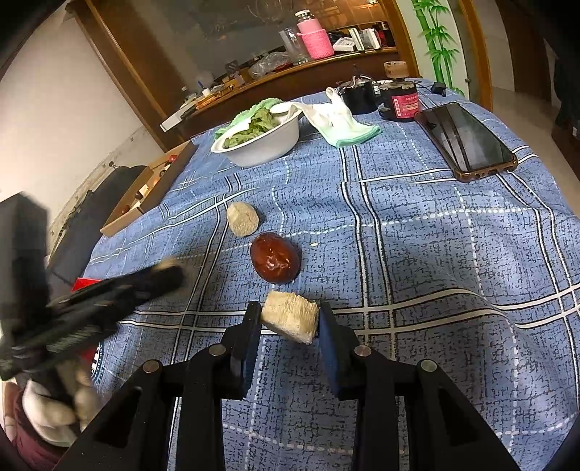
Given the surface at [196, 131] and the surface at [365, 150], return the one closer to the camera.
surface at [365, 150]

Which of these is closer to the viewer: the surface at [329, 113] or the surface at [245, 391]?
surface at [245, 391]

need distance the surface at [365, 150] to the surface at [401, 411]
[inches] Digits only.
10

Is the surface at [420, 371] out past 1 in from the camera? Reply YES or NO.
YES

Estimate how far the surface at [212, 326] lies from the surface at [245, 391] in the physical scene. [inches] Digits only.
4

